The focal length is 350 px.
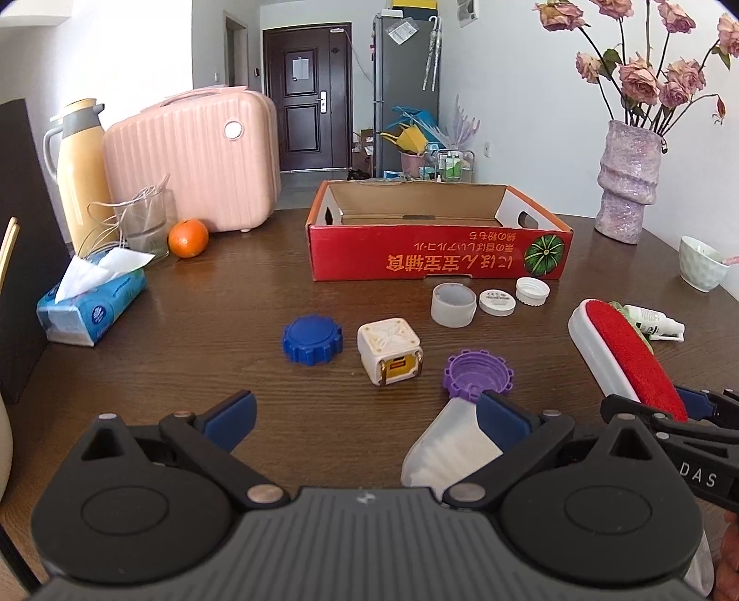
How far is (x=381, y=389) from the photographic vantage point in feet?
0.87

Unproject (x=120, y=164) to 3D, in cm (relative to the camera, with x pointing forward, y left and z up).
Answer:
(43.0, 41.2, 23.8)

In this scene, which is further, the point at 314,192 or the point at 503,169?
the point at 314,192

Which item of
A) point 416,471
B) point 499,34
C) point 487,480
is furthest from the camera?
point 499,34

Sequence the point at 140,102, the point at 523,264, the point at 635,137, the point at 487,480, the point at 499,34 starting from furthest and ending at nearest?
1. the point at 140,102
2. the point at 499,34
3. the point at 635,137
4. the point at 523,264
5. the point at 487,480

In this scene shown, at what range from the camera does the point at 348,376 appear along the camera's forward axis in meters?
0.28

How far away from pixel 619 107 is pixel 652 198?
0.45m

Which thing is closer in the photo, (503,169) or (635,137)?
(635,137)

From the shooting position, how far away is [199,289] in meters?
0.40

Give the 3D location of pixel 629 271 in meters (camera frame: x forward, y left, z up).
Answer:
(0.449, -0.434, 0.061)

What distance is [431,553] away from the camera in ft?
0.14

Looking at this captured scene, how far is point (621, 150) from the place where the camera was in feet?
1.55

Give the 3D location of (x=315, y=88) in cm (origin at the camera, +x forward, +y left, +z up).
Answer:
(389.4, 69.5, 290.7)

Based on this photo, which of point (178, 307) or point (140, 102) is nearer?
point (178, 307)

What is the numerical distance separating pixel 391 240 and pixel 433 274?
0.08m

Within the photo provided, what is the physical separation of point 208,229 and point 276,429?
16.49 inches

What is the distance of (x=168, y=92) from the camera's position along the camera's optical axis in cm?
197.7

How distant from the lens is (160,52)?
1.76 meters

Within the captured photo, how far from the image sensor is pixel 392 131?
266.9cm

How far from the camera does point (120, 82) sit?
1818mm

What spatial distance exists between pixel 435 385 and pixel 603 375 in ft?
0.43

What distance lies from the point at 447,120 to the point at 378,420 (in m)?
2.74

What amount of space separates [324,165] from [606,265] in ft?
15.03
